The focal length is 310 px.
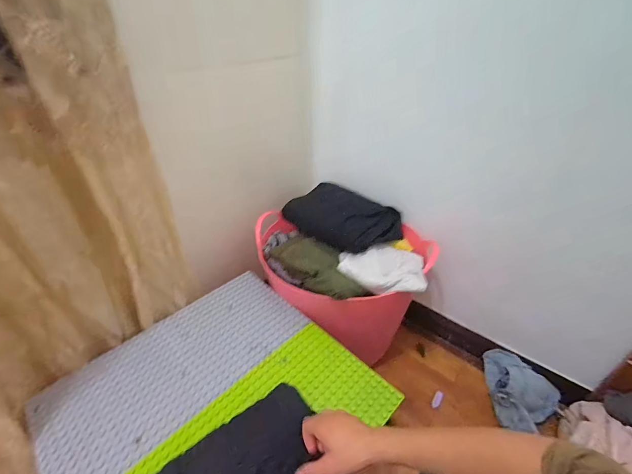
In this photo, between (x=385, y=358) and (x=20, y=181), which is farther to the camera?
(x=385, y=358)

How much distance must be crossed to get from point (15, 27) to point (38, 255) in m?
0.314

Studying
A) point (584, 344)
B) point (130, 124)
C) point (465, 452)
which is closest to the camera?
point (465, 452)

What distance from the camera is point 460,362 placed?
37.30 inches

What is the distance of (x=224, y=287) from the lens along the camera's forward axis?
81.5 centimetres

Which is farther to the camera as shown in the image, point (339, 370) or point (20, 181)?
point (339, 370)

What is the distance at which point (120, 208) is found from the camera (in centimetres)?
56.4

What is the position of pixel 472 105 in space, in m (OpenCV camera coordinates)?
(0.335, -0.281, 0.659)

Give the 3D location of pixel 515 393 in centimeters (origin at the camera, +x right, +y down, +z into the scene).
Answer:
(51.2, 40.3, 78.4)

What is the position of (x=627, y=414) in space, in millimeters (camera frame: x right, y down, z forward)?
(648, 369, 631)

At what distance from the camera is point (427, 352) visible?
978mm

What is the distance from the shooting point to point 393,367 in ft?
3.101

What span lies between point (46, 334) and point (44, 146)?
32.7cm

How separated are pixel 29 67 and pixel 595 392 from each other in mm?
1328

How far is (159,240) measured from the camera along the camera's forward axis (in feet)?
2.138

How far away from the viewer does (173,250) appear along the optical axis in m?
0.691

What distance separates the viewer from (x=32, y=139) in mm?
467

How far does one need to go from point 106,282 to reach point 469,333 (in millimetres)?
974

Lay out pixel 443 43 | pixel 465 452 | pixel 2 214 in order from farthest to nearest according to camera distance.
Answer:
1. pixel 443 43
2. pixel 2 214
3. pixel 465 452

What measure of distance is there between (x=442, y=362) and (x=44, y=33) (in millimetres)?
1127

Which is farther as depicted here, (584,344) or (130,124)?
(584,344)

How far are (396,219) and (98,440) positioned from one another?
77.4 centimetres

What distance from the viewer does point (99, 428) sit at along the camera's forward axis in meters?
0.547
